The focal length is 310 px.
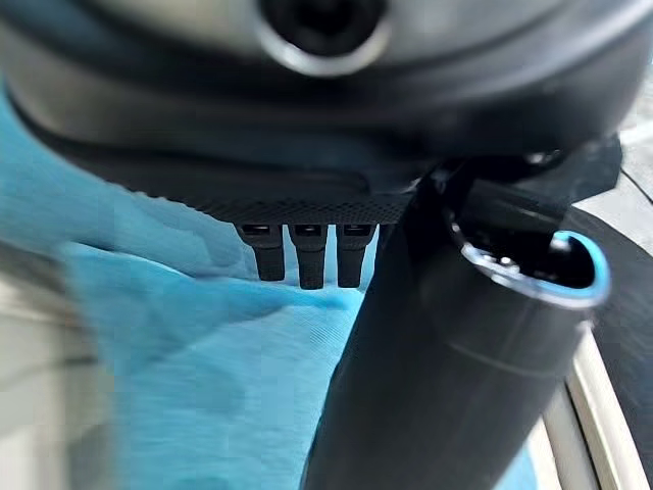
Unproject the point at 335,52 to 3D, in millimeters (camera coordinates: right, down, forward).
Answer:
(-1, -30, 45)

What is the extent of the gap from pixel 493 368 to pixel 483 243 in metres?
0.026

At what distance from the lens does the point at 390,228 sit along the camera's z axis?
10.2 centimetres

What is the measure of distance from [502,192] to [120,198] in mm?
224

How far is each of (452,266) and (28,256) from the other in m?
0.254

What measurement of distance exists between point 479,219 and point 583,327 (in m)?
0.029

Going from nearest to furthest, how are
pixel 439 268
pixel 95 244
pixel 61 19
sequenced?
pixel 61 19 < pixel 439 268 < pixel 95 244

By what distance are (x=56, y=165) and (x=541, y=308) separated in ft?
0.776

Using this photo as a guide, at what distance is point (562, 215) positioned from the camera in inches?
2.55

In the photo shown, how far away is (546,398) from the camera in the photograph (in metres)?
0.068

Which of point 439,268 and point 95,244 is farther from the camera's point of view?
point 95,244

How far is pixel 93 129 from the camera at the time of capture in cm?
5.3

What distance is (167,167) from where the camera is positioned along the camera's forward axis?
0.061 m

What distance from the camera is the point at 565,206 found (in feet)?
0.212

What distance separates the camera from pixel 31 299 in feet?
0.625

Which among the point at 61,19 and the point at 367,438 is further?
the point at 367,438

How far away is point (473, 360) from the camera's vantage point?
64 mm

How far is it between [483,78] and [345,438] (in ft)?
0.294

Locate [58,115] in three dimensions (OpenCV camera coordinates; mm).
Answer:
(-47, -24, 51)

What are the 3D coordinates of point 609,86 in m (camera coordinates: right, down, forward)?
(0.043, -0.027, 0.049)

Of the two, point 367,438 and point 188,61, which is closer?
point 188,61

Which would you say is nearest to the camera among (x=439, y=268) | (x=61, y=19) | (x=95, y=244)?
(x=61, y=19)

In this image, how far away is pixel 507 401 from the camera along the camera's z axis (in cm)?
6.6
